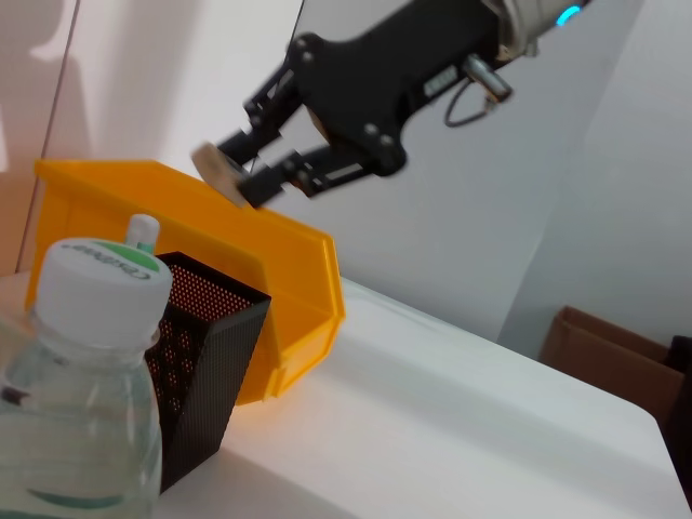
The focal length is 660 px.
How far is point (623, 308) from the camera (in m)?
2.74
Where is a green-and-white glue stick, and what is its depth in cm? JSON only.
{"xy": [142, 229], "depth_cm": 32.6}
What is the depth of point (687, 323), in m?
2.68
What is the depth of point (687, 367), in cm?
249.8
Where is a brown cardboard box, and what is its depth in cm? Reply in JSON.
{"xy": [607, 363], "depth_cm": 248.9}
